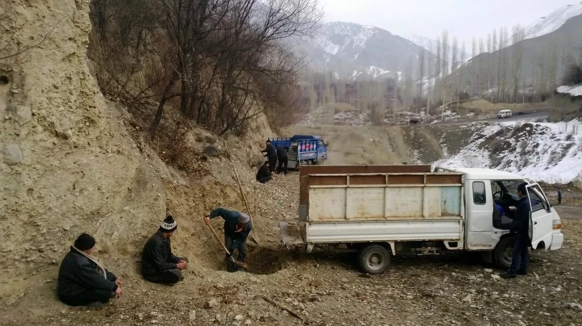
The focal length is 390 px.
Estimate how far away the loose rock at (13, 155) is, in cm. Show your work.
Endpoints: (12, 143), (12, 165)
Real size ≈ 28.8 cm
Size in pixels = 165 − 143 = 22 px
Distance from the camera = focal length × real size / size in pixels = 390 × 28.8 / 22 = 510.5 cm
